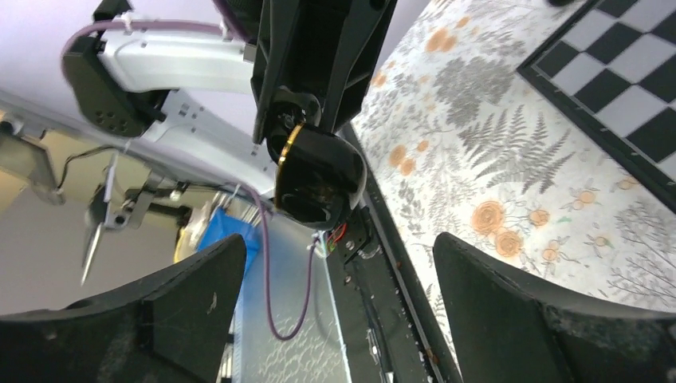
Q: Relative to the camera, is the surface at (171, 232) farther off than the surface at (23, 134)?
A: Yep
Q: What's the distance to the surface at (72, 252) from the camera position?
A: The estimated depth of the surface at (72, 252) from the camera is 193.8 cm.
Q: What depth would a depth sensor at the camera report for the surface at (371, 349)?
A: The surface at (371, 349) has a depth from the camera of 44.5 cm.
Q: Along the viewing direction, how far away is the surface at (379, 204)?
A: The surface at (379, 204) sits 55.7 cm from the camera.
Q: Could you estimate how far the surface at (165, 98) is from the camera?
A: The surface at (165, 98) lies at roughly 39.9 cm from the camera.
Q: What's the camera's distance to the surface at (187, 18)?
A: Seen from the camera, the surface at (187, 18) lies at a depth of 64.6 cm.
